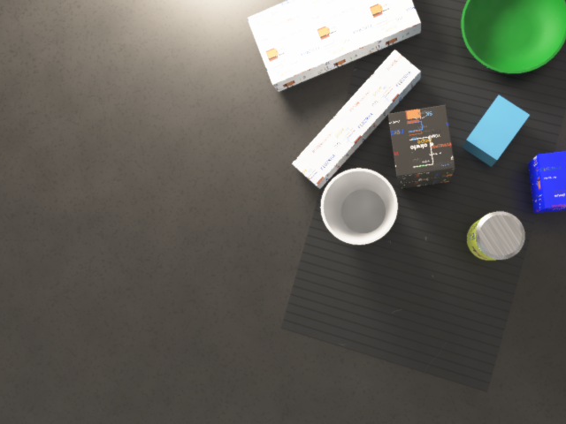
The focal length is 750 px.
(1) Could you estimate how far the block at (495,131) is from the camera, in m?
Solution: about 0.896 metres
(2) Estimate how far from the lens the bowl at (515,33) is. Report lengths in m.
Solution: about 0.958 metres
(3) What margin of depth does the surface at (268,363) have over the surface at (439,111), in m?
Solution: about 0.155 metres
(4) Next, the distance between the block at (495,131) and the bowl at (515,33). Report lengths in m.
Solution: about 0.152 metres
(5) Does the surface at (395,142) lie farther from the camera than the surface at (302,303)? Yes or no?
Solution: no
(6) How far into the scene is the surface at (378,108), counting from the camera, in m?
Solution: about 0.945 metres
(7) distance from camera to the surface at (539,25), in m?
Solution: about 0.954 metres
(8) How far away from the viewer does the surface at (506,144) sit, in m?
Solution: about 0.893 metres
